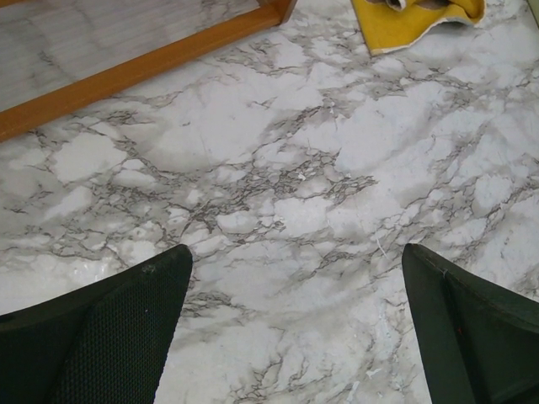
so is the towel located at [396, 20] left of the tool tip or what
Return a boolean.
False
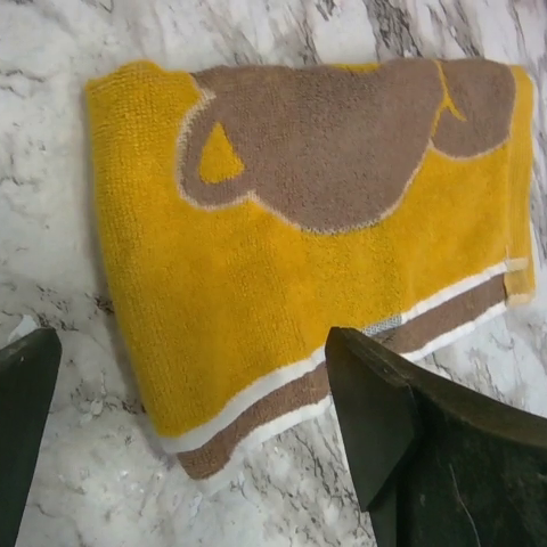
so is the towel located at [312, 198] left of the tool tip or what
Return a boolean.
False
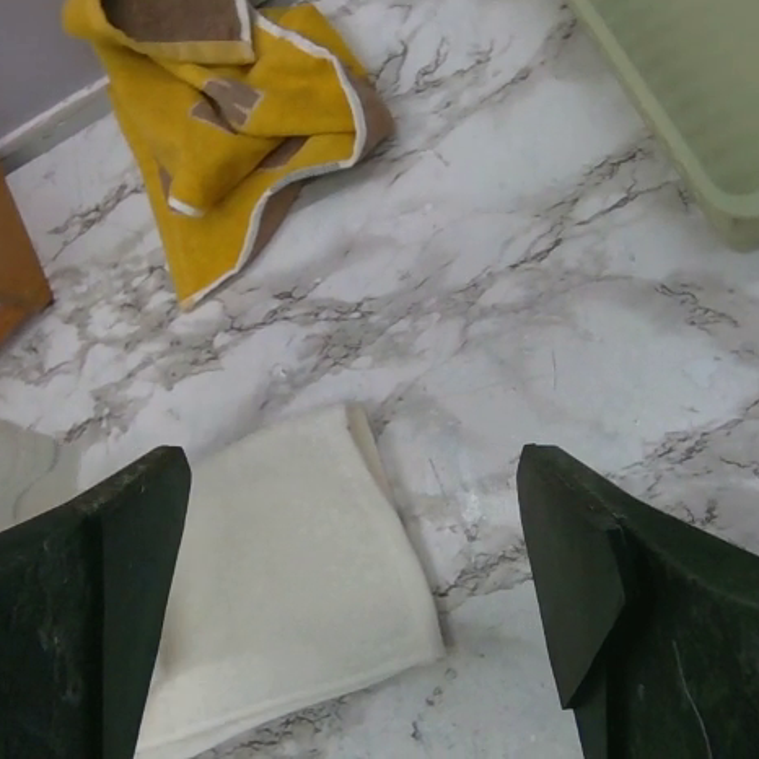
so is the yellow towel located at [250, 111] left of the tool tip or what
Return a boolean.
True
